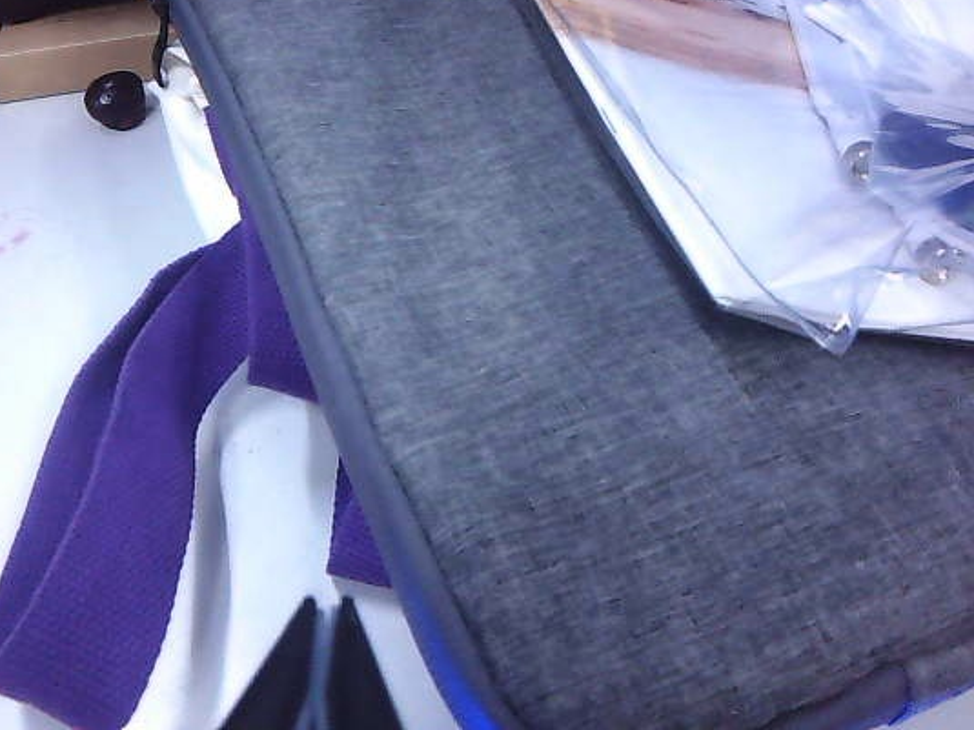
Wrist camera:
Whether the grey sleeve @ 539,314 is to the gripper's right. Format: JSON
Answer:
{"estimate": true}
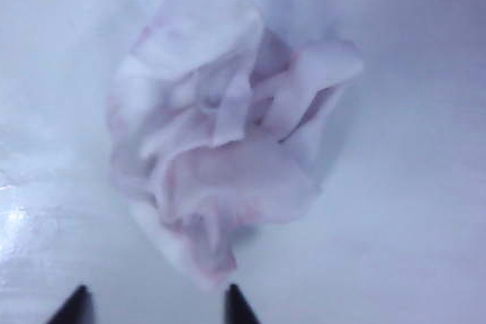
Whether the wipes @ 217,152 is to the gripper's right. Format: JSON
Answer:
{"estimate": true}
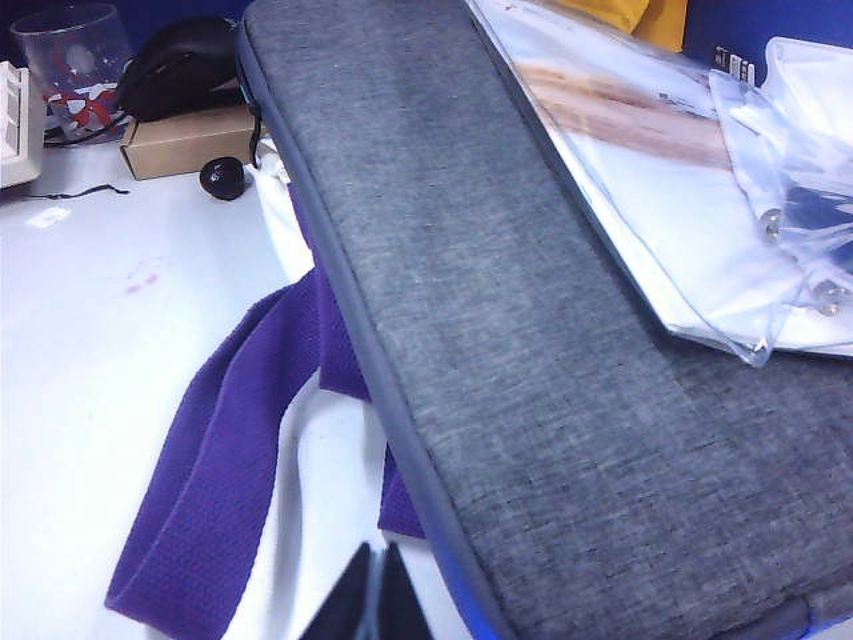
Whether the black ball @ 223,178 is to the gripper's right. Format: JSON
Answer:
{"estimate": false}
